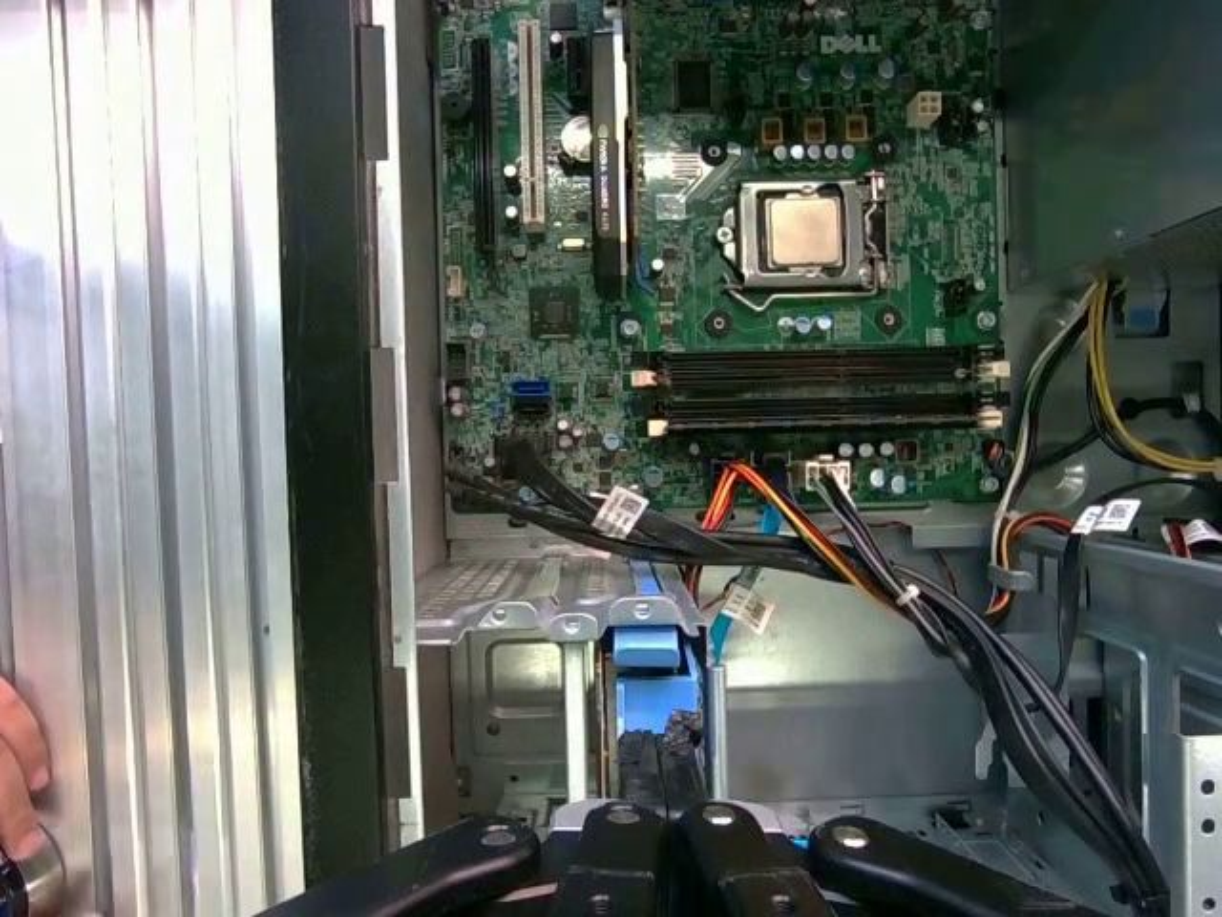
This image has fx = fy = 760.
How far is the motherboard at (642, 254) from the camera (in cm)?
33.5
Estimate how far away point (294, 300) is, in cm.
17.1
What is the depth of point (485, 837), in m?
0.11
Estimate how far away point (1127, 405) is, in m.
0.34
